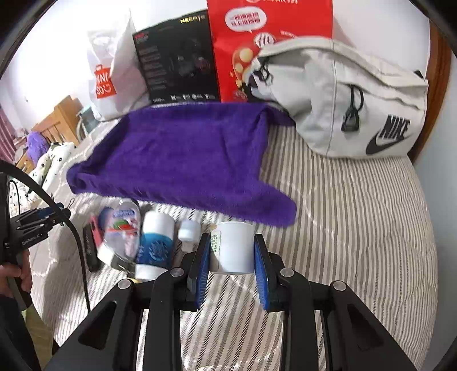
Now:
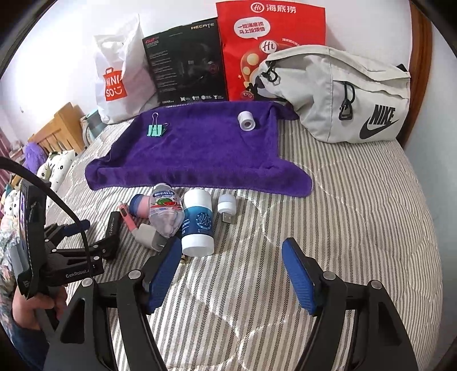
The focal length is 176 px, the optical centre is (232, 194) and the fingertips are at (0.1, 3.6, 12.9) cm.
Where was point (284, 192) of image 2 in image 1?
[260, 219]
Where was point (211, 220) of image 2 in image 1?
[169, 248]
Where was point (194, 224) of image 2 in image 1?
[147, 253]
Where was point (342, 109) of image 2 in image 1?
[346, 119]
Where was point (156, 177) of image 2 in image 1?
[125, 191]
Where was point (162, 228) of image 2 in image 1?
[123, 250]
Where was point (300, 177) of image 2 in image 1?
[280, 204]
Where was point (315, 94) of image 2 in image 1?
[313, 98]
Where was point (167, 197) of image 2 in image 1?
[125, 218]
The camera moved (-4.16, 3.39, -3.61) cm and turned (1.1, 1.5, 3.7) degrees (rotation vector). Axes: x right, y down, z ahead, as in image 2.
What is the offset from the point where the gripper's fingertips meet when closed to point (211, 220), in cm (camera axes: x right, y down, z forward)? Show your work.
Match in image 1: (169, 248)
Lens distortion: too large to triangulate
Depth ≈ 20.0 cm
Right of the camera = (x − centre x) × depth ÷ focal length = (211 − 232) × 20.0 ÷ 176 = -2.4 cm
Down from the camera = (y − centre y) × depth ÷ focal length = (220 − 194) × 20.0 ÷ 176 = 3.0 cm
Offset = (right, down, depth) − fingertips = (-2.4, 3.0, 20.0) − (0.1, 3.6, 12.9) = (-2.5, -0.6, 7.1) cm
Between the fingers? no
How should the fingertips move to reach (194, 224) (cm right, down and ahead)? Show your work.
Match in image 1: (147, 253)
Lens distortion: too large to triangulate
Depth ≈ 18.2 cm
Right of the camera = (x − centre x) × depth ÷ focal length = (194 − 232) × 18.2 ÷ 176 = -3.9 cm
Down from the camera = (y − centre y) × depth ÷ focal length = (224 − 194) × 18.2 ÷ 176 = 3.1 cm
Offset = (right, down, depth) − fingertips = (-3.9, 3.1, 18.2) − (0.1, 3.6, 12.9) = (-4.0, -0.5, 5.3) cm
Between the fingers? no
